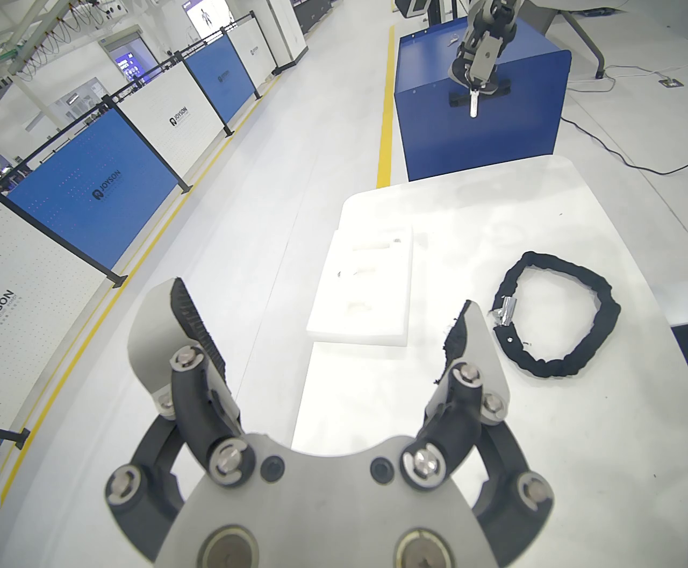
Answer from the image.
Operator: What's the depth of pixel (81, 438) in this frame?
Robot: Looks like 141.0 cm.
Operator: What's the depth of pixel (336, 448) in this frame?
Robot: Looks like 42.0 cm.
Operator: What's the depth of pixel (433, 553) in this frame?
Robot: Looks like 4.6 cm.
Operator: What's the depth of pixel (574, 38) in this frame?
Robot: Looks like 215.1 cm.
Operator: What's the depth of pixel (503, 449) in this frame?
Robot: Looks like 7.1 cm.
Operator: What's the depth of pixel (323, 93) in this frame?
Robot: Looks like 351.5 cm.
